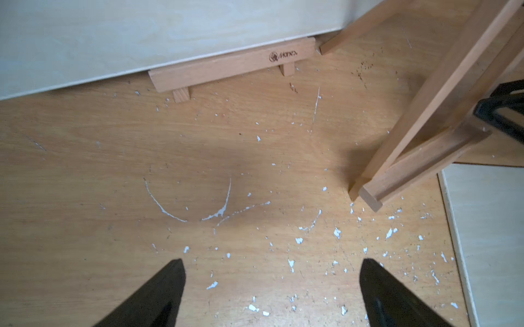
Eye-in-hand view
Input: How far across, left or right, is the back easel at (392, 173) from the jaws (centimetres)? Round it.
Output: right 15 cm
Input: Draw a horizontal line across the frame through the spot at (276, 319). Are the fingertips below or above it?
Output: above
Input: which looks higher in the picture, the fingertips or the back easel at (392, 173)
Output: the back easel at (392, 173)
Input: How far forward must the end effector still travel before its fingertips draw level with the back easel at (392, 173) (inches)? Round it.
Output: about 5 in
